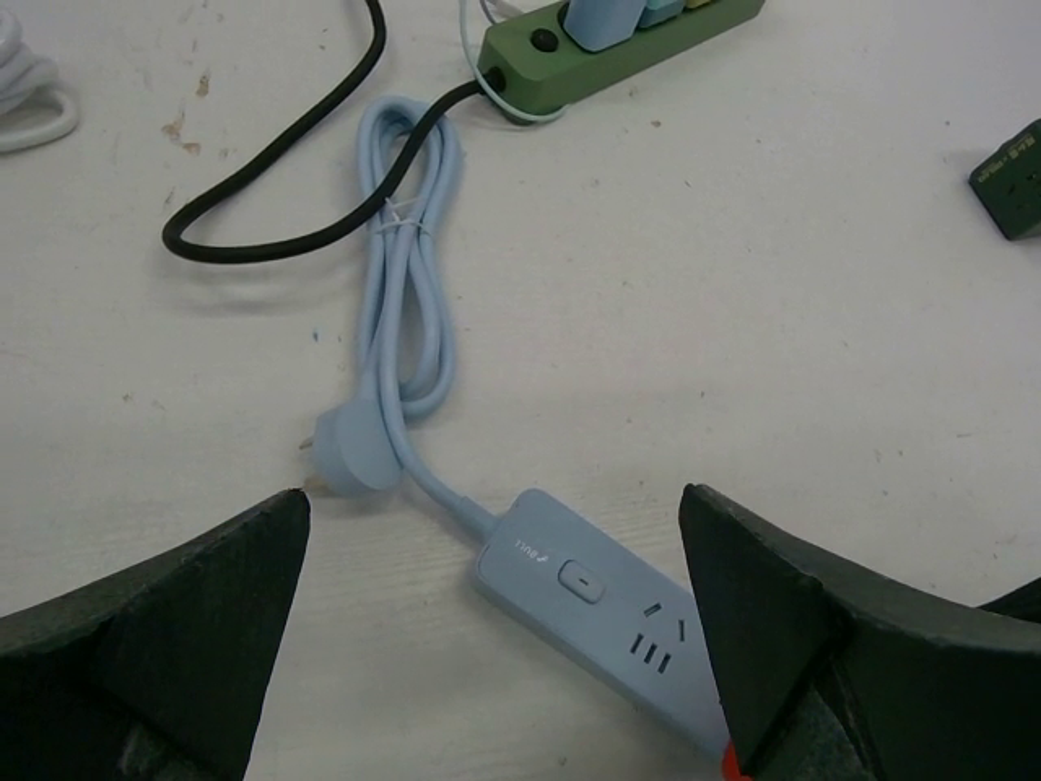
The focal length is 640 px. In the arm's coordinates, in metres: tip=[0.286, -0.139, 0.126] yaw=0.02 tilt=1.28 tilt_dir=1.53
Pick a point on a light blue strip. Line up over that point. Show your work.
Light blue strip: pixel (596, 601)
Going straight down, the gripper lands at: (445, 578)
Gap right in the image: about 0.054 m
Gap up in the image: about -0.010 m
Image right, in the arm's axes = (cos(yaw), sin(yaw)) = (cos(0.02), sin(0.02)) = (1.000, 0.020)
Image up, in the arm's axes = (-sin(yaw), cos(yaw)) = (-0.020, 1.000)
Move = gap right * image right + gap up * image up = 0.054 * (1.000, 0.020) + (-0.010) * (-0.020, 1.000) = (0.054, -0.009) m
Target = tip + move = (0.286, -0.139) + (0.054, -0.009) = (0.340, -0.148) m
Length of the move = sqrt(0.054^2 + (-0.009)^2) = 0.055 m
Lined up to begin with (within 0.02 m)? 0.055 >= 0.02, so no
